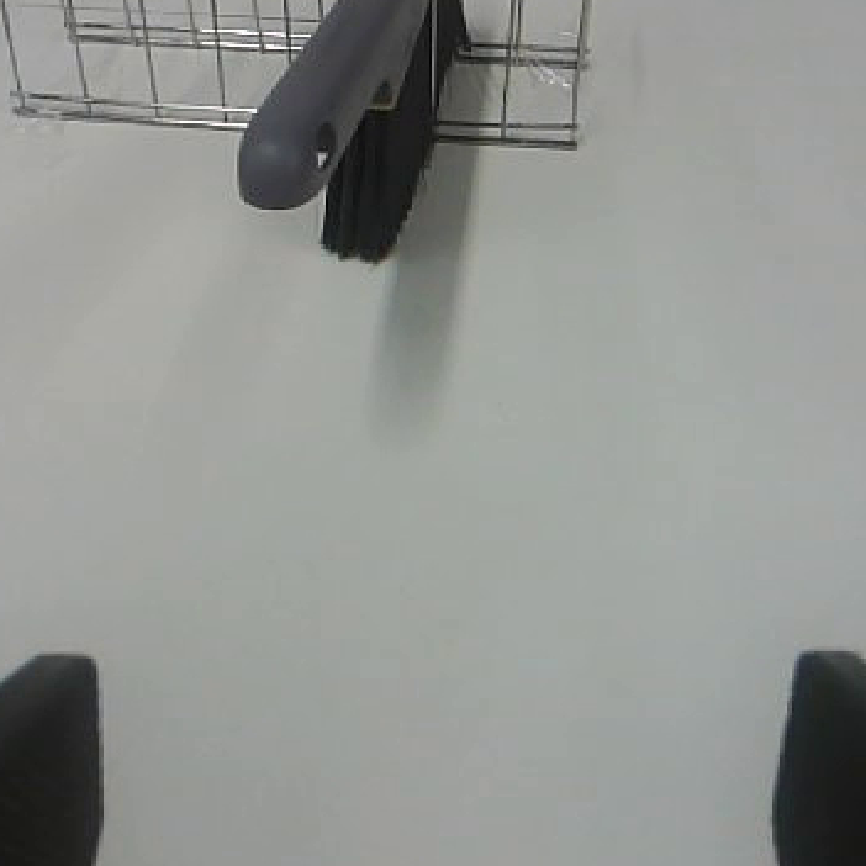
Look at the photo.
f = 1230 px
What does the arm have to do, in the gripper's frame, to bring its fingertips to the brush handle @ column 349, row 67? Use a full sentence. For the tool tip to get to the brush handle @ column 349, row 67, move it 3 cm to the left, 3 cm up and 37 cm forward.
